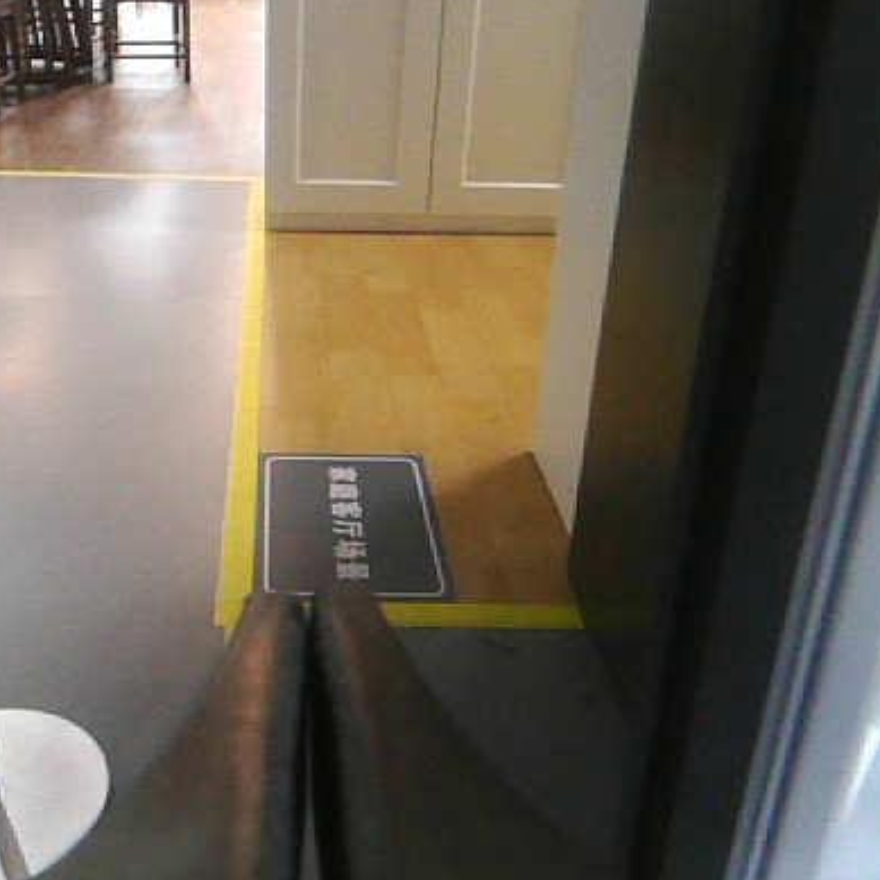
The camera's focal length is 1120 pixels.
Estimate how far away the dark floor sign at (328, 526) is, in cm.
185.6
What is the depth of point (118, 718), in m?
1.432
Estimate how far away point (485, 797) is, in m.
0.078
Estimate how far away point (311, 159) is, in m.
3.297
